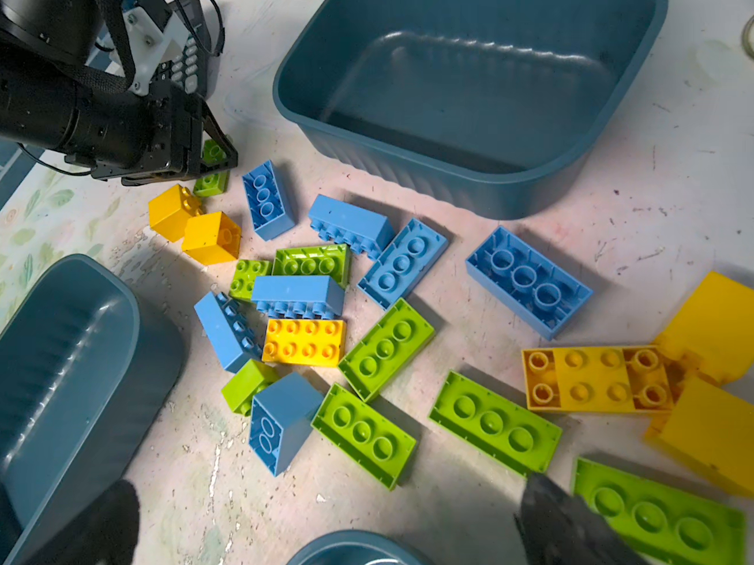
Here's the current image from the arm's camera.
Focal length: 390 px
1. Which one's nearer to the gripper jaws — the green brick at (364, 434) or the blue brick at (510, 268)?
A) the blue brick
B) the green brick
B) the green brick
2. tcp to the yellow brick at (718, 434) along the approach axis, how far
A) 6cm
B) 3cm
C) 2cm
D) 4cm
A) 6cm
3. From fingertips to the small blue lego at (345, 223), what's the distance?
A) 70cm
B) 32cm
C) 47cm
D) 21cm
D) 21cm
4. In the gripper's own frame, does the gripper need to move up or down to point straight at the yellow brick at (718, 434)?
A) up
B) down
B) down
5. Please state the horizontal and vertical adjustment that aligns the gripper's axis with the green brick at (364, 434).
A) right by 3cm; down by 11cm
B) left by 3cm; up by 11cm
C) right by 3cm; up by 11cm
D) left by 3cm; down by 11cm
A) right by 3cm; down by 11cm
